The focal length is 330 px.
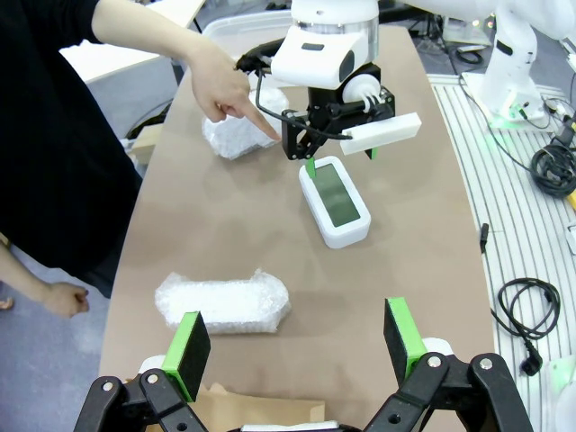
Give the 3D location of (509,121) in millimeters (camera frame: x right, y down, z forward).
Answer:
(588, -270, 717)

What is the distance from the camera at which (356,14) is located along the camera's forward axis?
0.830 ft

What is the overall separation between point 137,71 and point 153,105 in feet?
2.121

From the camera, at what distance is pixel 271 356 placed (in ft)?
1.365

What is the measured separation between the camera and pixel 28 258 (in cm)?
168.9

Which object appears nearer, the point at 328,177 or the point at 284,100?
the point at 328,177

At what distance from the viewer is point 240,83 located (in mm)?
422

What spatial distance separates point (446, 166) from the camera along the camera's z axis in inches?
20.87

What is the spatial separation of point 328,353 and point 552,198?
2.157 ft

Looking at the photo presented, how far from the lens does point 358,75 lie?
291 mm

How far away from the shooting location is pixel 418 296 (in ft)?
1.413

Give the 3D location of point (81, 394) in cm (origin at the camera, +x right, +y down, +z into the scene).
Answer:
(-107.5, 88.6, 125.9)

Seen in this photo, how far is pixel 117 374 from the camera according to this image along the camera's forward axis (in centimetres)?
42.0

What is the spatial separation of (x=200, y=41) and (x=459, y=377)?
1.530ft

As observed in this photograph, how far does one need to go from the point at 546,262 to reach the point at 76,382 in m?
1.969

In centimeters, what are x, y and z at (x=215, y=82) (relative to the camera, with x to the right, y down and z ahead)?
(-10.3, -18.8, 40.8)

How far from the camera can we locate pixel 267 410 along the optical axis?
14.66 inches

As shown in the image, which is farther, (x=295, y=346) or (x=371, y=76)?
(x=295, y=346)

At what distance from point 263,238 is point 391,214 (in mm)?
205

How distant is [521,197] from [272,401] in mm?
671

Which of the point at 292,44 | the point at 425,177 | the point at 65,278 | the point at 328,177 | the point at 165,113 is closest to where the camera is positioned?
the point at 292,44

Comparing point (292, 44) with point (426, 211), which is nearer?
point (292, 44)

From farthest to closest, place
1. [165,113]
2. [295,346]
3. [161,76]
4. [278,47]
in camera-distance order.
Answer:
[161,76] → [165,113] → [295,346] → [278,47]
